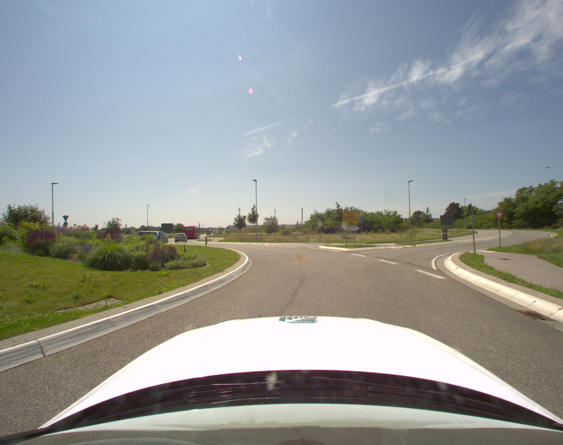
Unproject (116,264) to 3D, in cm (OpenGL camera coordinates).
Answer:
(-505, -127, -754)

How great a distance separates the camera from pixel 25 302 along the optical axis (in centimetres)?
491

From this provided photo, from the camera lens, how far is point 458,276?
709cm

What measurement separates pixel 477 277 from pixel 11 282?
38.3ft

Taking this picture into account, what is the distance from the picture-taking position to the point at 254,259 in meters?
12.0

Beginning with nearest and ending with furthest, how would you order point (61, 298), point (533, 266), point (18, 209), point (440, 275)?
point (61, 298) < point (440, 275) < point (533, 266) < point (18, 209)

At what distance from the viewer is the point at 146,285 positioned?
6.41 meters

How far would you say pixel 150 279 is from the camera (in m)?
6.88

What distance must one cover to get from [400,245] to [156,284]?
20.5 meters

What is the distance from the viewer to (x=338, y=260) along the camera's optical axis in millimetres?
11311

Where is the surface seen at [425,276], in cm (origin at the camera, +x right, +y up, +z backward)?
(456, -168, -713)

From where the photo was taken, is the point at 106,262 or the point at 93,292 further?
the point at 106,262

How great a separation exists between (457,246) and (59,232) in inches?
1049

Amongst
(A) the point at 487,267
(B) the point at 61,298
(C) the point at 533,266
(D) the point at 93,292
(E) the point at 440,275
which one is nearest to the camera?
(B) the point at 61,298

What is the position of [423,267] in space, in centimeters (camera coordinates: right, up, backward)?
(560, -176, -890)

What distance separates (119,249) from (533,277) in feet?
42.7

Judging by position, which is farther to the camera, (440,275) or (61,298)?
(440,275)

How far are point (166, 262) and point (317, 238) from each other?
27673 mm

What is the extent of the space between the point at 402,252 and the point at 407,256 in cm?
239

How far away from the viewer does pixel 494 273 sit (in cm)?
673

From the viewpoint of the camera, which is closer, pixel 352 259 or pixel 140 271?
pixel 140 271

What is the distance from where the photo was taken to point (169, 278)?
684 cm

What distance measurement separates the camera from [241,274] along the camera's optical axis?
798cm
